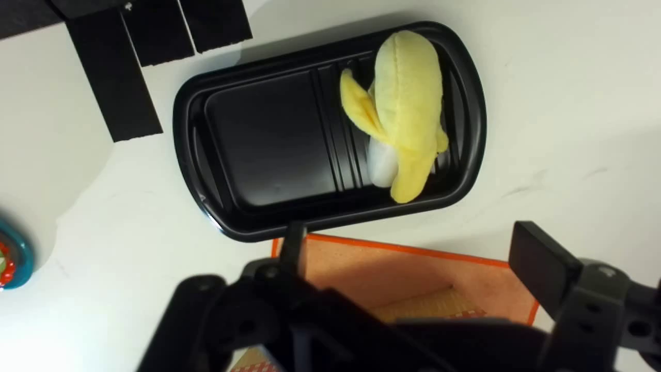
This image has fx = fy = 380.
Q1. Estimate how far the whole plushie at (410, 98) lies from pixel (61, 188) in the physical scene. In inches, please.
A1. 13.6 in

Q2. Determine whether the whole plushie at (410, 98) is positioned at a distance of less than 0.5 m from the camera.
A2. yes

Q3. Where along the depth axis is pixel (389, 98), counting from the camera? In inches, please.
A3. 10.1 in

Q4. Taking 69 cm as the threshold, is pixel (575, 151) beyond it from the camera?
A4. no

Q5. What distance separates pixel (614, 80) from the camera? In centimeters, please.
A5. 31.5 cm

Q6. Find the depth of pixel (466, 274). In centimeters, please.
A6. 38.6 cm

